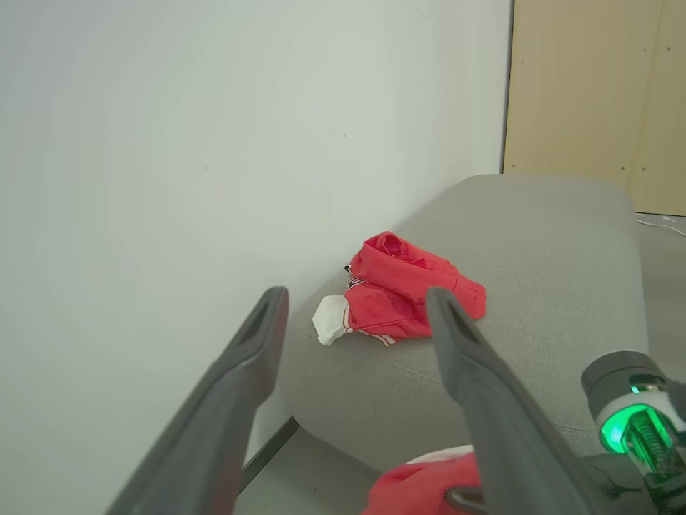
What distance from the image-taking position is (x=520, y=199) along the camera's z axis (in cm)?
87.9

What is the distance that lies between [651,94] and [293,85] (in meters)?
1.64

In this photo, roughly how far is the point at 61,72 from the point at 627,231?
3.374 ft

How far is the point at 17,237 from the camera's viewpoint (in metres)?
0.37

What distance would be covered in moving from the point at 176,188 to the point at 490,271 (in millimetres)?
517

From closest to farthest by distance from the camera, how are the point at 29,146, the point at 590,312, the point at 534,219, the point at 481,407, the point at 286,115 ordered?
the point at 481,407 → the point at 29,146 → the point at 590,312 → the point at 286,115 → the point at 534,219

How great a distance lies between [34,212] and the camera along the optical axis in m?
0.37

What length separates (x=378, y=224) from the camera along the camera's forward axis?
3.003ft

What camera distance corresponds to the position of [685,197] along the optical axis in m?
1.43

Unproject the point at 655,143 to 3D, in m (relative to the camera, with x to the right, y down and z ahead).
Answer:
(1.405, -0.512, 1.416)

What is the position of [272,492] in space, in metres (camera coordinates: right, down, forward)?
(-0.132, 0.447, 0.673)

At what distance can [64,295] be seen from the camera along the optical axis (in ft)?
1.34

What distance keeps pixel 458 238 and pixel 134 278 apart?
1.944 ft

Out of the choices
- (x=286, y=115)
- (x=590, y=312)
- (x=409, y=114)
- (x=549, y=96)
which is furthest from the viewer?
(x=549, y=96)

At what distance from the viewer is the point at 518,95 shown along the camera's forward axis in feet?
5.36

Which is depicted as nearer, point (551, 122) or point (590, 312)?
point (590, 312)

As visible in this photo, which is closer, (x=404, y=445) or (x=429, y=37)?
(x=404, y=445)

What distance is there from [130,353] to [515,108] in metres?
1.88

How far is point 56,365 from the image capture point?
415mm

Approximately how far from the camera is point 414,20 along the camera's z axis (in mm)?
870

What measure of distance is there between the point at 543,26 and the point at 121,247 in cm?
185.8

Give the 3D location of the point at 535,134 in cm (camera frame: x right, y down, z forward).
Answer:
(97.8, -62.4, 167.5)

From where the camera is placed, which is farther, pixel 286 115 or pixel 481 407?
pixel 286 115
